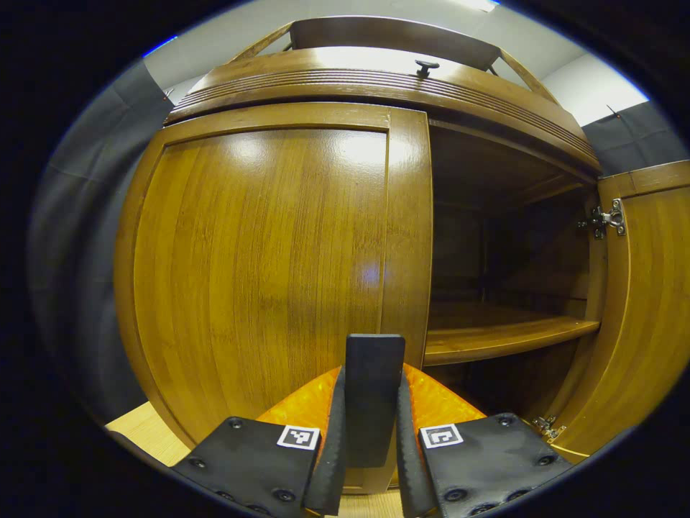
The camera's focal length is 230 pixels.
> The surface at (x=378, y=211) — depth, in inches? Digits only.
5.9
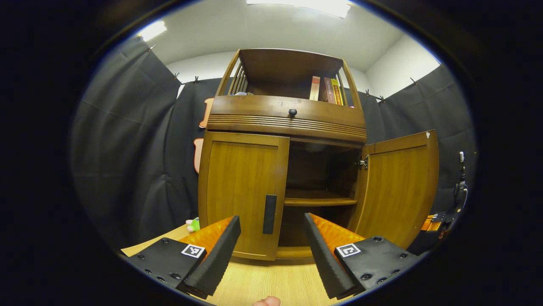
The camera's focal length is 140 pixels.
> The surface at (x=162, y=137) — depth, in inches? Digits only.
32.1
